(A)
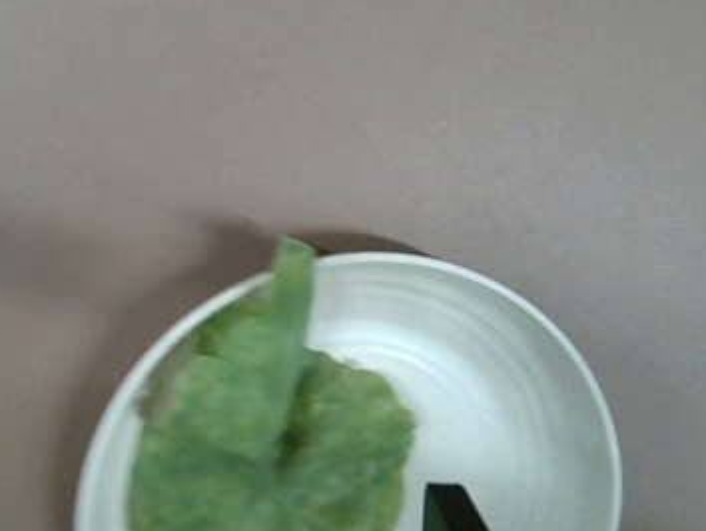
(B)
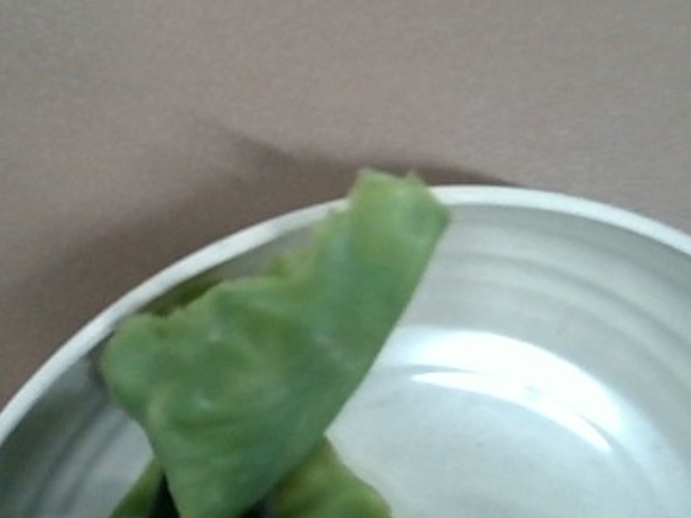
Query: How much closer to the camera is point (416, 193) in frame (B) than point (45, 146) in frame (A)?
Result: 120 mm
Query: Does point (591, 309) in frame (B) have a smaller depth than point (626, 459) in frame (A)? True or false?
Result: True
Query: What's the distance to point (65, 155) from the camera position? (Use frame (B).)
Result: 152 mm
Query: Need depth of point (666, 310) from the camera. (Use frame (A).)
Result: 325 mm
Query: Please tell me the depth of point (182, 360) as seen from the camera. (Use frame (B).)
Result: 128 mm
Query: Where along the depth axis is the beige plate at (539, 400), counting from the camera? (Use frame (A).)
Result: 306 mm
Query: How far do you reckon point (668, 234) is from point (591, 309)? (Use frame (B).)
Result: 20 mm
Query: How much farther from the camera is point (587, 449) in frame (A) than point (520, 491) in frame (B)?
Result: 137 mm
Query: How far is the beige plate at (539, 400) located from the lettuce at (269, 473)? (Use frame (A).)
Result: 105 mm
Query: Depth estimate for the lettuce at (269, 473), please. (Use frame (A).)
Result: 282 mm
